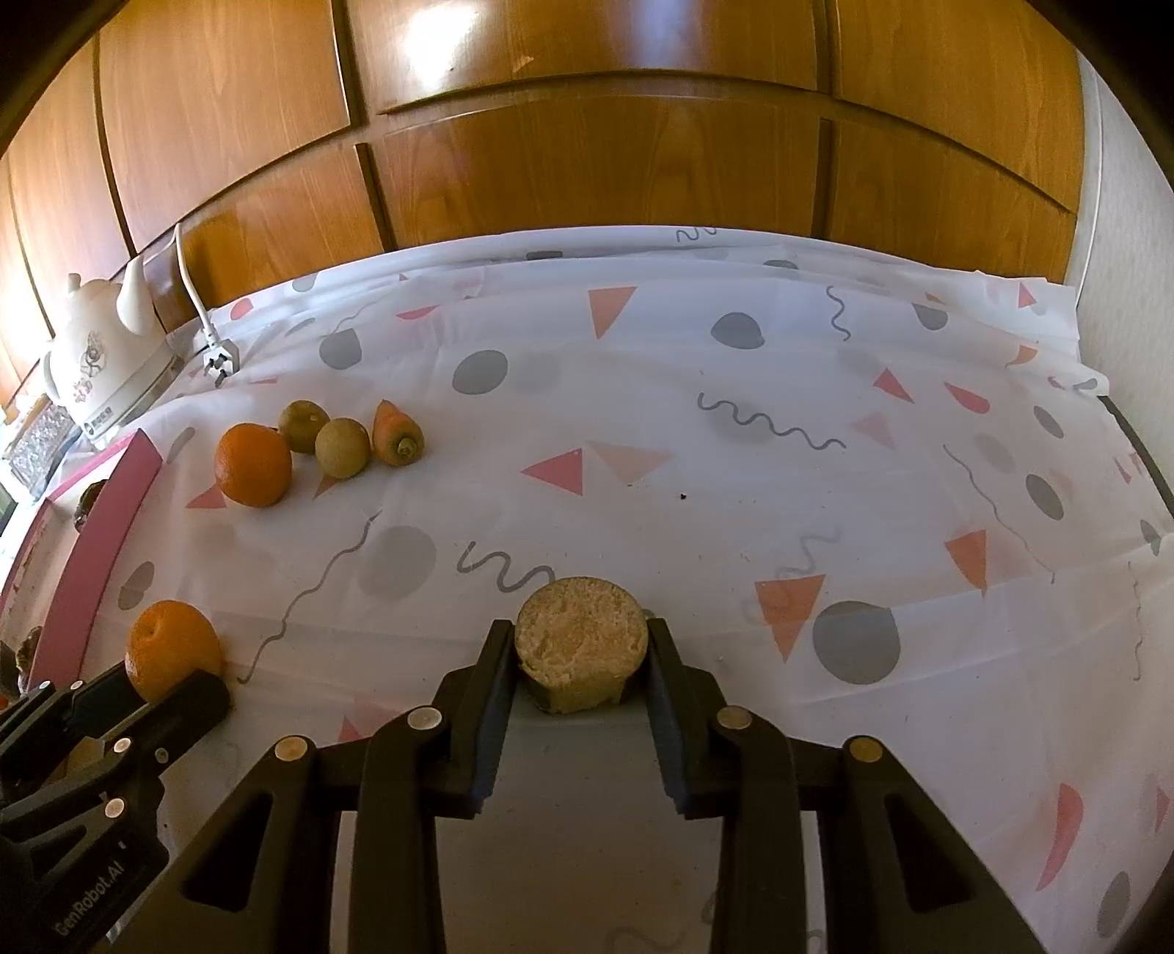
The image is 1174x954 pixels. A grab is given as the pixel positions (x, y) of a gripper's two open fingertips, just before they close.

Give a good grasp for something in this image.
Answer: [[313, 516], [409, 387]]

